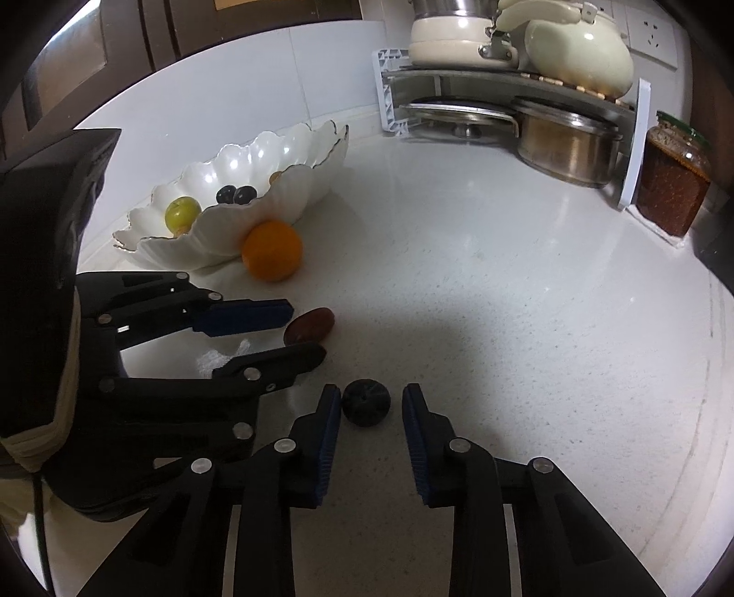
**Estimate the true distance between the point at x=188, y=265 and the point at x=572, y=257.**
About 31.8cm

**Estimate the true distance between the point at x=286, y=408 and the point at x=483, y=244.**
About 17.9cm

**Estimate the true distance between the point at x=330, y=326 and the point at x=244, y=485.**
About 10.8cm

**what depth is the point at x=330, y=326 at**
About 16.2cm

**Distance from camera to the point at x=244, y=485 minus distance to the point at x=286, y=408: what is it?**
About -7.5cm

